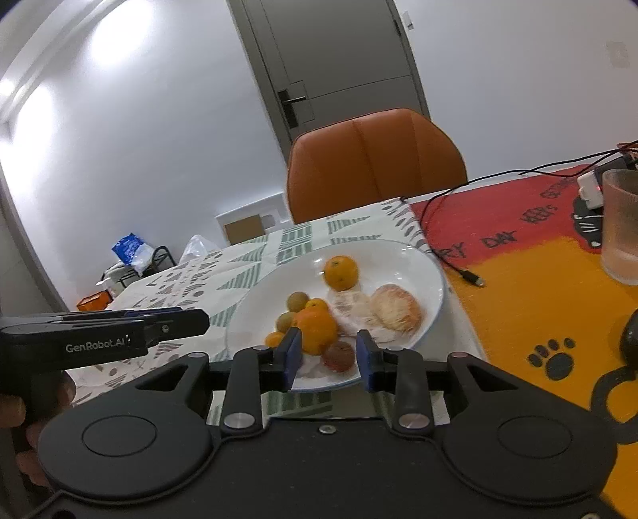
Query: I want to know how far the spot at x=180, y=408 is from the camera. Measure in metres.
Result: Approximately 0.056 metres
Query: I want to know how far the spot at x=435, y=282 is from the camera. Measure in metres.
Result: Approximately 0.245 metres
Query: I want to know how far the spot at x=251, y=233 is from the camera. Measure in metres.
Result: Approximately 1.819 metres
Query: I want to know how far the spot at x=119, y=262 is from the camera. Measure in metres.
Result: Approximately 1.805 metres
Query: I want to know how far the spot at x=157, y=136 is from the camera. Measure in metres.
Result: Approximately 1.556 metres
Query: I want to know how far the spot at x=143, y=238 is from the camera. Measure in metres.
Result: Approximately 1.876 metres
